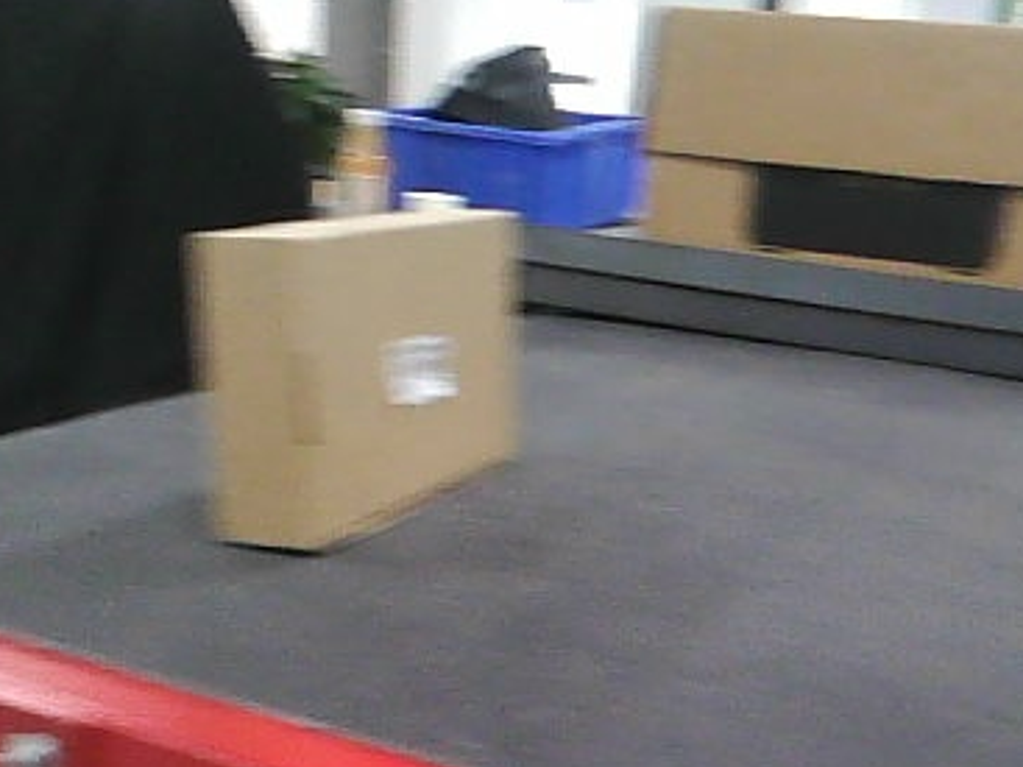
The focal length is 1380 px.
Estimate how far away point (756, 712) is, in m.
0.53
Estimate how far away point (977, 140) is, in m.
1.33
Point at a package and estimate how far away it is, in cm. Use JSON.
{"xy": [355, 338], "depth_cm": 63.6}
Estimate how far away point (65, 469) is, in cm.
73.9
